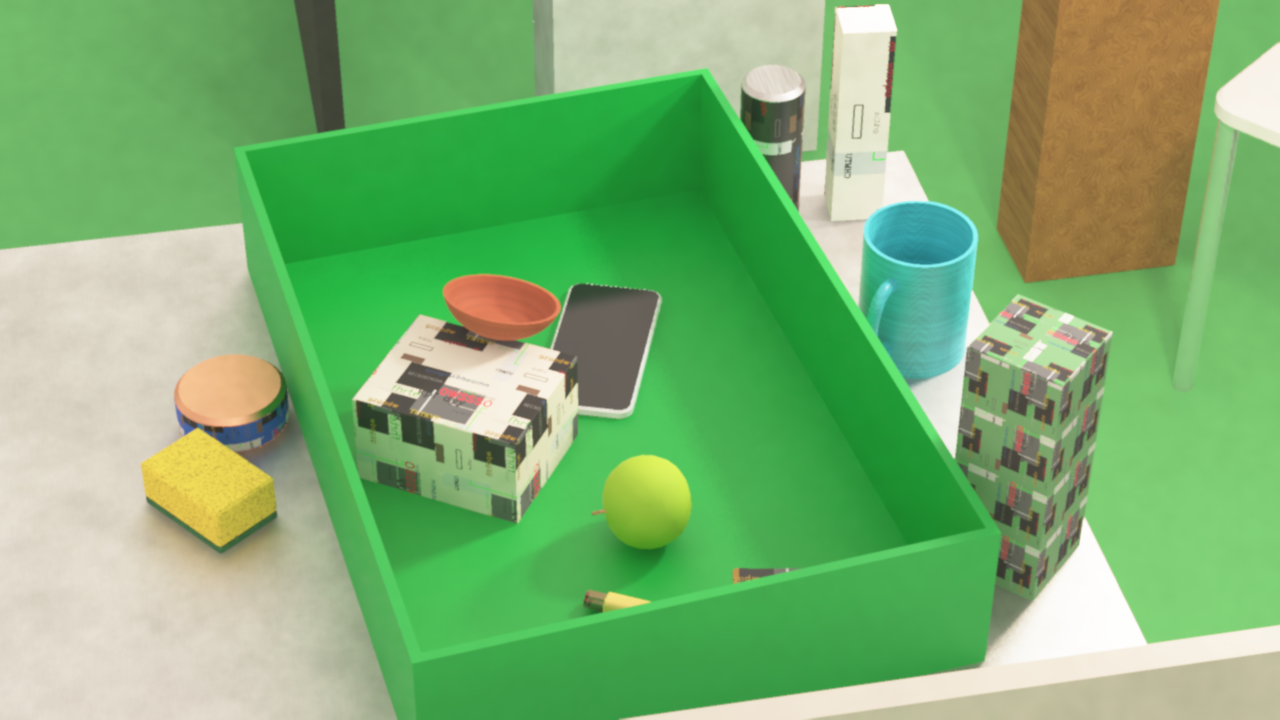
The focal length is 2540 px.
What's the camera depth reading for the sponge located at column 209, row 490?
(A) 1.18 metres (B) 2.85 metres (C) 4.43 metres (D) 1.83 metres
Answer: D
What depth does the camera see the box located at column 466, row 418 at?
(A) 0.46 metres (B) 1.15 metres (C) 1.83 metres (D) 0.72 metres
Answer: C
What's the as-the-crow-flies distance from the box located at column 466, row 418 to the mug located at column 914, row 294?
(A) 0.37 metres (B) 0.19 metres
Answer: A
Identify whichever of the point at column 1068, row 203 and the phone located at column 607, row 344 lies farther from the camera.
(A) the phone located at column 607, row 344 (B) the point at column 1068, row 203
Answer: B
Depth to the mug located at column 914, row 294, please.
(A) 1.95 metres (B) 0.78 metres (C) 1.24 metres
Answer: A
Q: distance between the phone located at column 607, row 344 and the sponge located at column 209, row 490?
(A) 0.35 metres (B) 0.17 metres
Answer: A
Say the depth of the point at column 346, row 329.
(A) 2.04 metres (B) 3.92 metres
Answer: A
How much is the distance from the point at column 389, row 547 to the point at column 346, row 329?
(A) 0.26 metres (B) 0.13 metres
Answer: A
